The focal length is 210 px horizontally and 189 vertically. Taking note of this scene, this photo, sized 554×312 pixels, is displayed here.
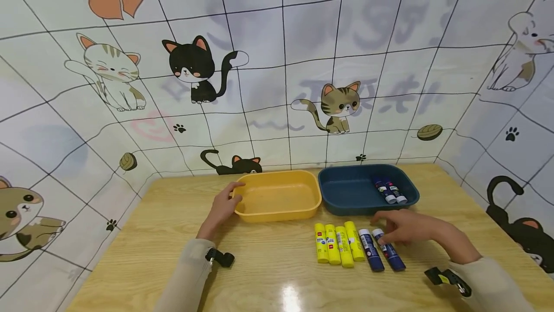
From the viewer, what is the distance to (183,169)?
720 millimetres

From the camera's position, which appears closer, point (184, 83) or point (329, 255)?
point (329, 255)

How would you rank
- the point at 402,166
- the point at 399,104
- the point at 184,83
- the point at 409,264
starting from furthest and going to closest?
the point at 402,166
the point at 399,104
the point at 184,83
the point at 409,264

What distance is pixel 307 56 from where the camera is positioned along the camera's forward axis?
0.476 meters

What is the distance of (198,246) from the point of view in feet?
1.467

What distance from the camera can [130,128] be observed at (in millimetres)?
593

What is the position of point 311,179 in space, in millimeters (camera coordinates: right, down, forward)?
(117, 77, 631)

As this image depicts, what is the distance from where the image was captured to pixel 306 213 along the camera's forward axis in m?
0.528

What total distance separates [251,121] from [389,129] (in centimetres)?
41.2

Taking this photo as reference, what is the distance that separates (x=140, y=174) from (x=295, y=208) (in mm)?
515

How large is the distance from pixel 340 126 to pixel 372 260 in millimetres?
388

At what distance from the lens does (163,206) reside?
644 mm

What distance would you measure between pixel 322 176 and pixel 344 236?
0.671 ft

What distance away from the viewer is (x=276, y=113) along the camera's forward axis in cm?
58.5

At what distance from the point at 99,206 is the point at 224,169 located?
35.1 centimetres

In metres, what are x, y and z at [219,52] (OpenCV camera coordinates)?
(-0.124, -0.264, 0.471)

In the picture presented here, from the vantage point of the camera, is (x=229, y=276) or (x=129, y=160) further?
(x=129, y=160)

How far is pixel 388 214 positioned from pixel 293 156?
332 mm

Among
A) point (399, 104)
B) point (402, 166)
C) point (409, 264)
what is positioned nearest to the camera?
point (409, 264)

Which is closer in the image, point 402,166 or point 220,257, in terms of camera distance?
point 220,257

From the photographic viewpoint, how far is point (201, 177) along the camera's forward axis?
0.743 m

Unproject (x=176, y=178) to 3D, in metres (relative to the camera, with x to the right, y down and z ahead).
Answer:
(-0.352, 0.088, 0.742)

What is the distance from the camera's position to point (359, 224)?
1.749 ft
